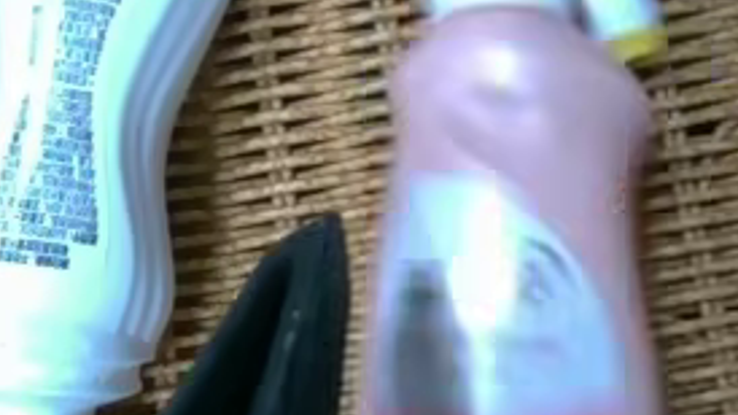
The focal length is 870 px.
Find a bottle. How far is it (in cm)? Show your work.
Location: (510, 410)
Edge pixels: (381, 229), (634, 229)
Apparent size = 634 - 381 = 253 px
Physical size ~ 4.6 cm
Distance from the camera = focal length * physical size / apparent size = 870 * 4.6 / 253 = 15.8 cm
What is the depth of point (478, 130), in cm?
15.1
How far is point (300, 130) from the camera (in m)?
0.193
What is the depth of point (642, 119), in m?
0.163
